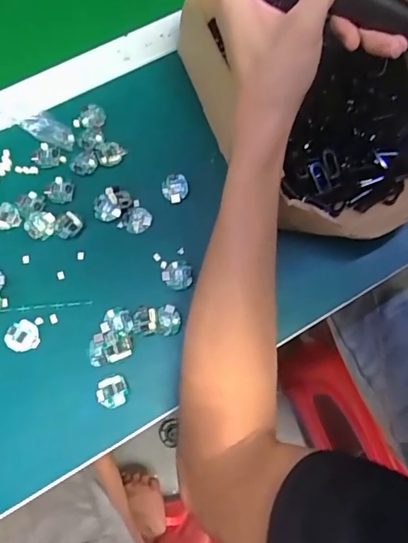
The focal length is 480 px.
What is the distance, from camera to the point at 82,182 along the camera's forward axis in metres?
0.430

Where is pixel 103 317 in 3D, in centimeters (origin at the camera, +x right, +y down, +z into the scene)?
(-8.0, 3.6, 39.8)

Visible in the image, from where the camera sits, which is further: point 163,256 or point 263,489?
point 163,256

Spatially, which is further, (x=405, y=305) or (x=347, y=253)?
(x=405, y=305)

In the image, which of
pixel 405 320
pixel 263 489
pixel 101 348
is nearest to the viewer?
pixel 263 489

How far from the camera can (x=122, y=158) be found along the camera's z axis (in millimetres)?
436

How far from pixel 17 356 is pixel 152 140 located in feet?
0.713

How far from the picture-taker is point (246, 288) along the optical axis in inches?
13.19

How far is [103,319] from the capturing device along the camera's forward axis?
1.307 ft

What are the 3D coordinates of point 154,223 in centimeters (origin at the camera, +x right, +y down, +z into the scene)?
(-4.3, -4.3, 42.1)

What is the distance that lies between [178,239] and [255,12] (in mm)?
194

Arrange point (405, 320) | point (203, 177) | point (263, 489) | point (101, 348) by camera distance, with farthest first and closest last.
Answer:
point (405, 320), point (203, 177), point (101, 348), point (263, 489)

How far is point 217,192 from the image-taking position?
430mm

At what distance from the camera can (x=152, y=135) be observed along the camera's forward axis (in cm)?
44.3

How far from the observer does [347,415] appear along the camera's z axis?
0.779 meters

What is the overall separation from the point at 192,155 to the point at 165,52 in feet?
0.412

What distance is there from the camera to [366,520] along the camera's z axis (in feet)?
0.672

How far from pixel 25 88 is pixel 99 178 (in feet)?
0.386

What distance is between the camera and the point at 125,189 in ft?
1.397

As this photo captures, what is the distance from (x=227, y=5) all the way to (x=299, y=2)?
47 millimetres

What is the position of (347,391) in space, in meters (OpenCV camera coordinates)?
(0.223, 0.184, 0.752)

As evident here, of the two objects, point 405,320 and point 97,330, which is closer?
point 97,330

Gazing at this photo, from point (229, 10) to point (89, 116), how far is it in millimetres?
192
